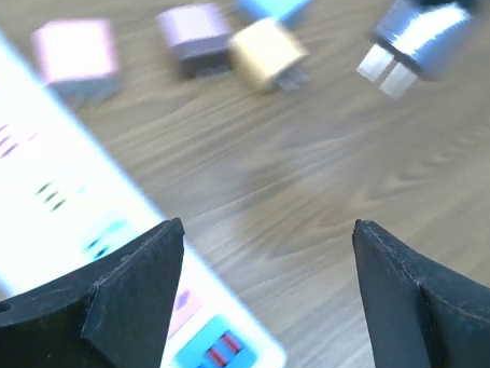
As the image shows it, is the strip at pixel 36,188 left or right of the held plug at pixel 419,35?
left
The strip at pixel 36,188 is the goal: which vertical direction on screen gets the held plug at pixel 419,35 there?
down
